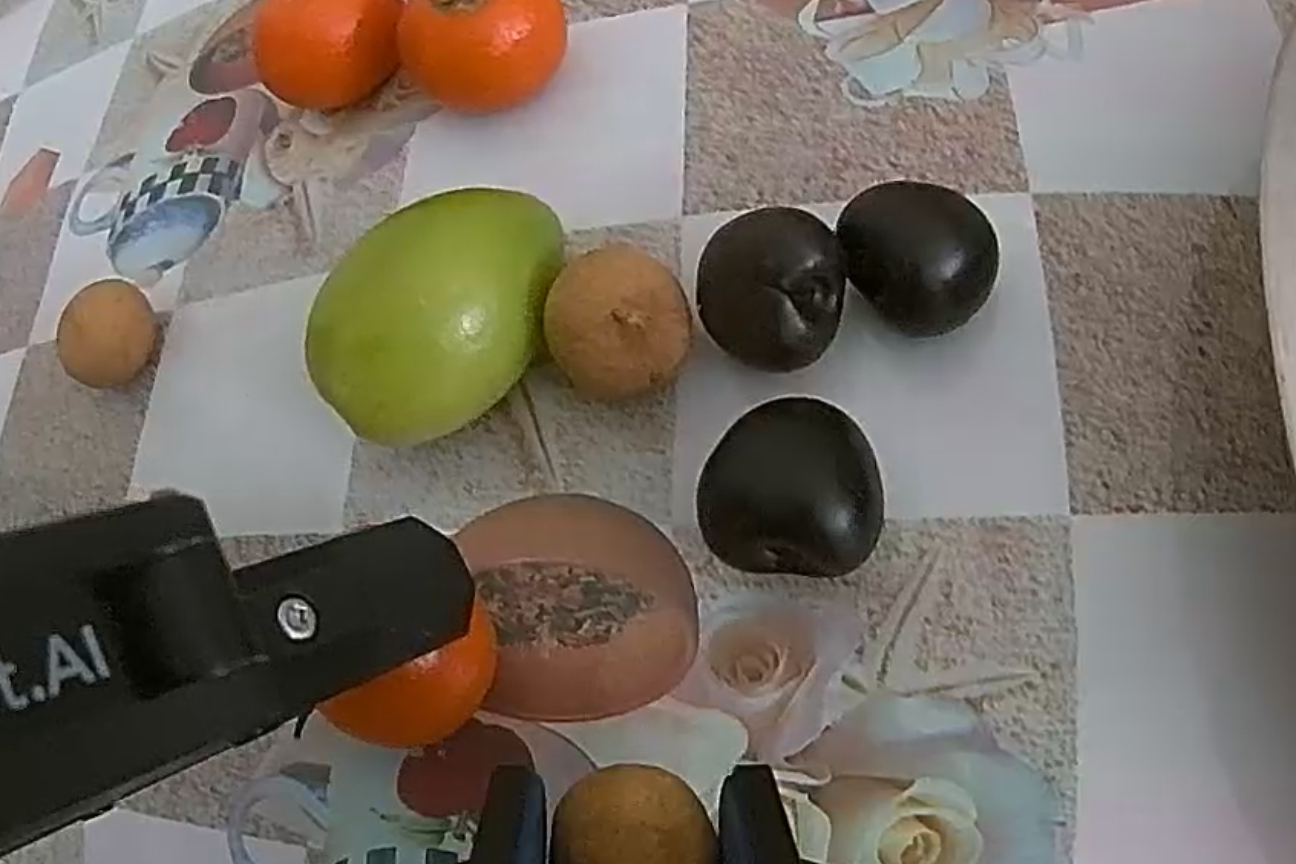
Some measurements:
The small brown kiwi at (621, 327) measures 24 mm across.
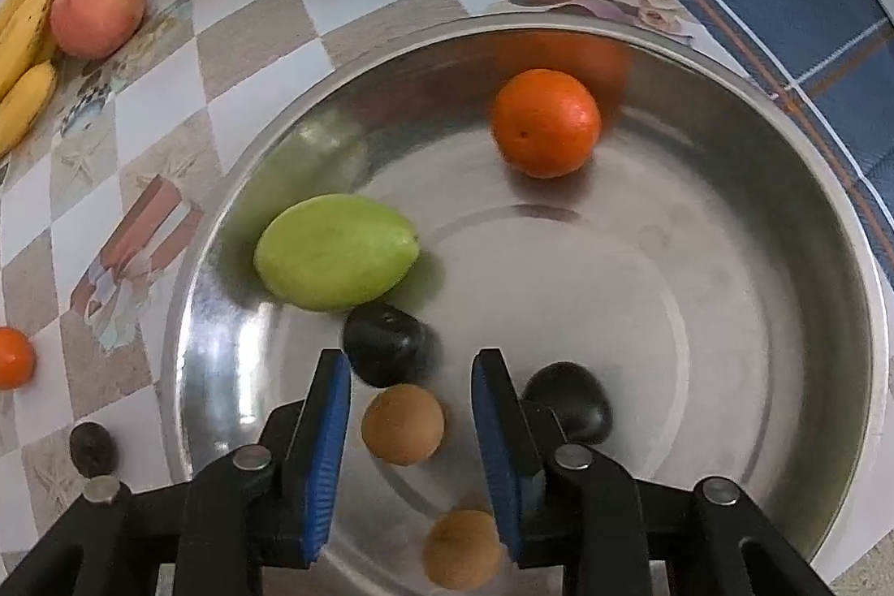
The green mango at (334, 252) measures 37 mm across.
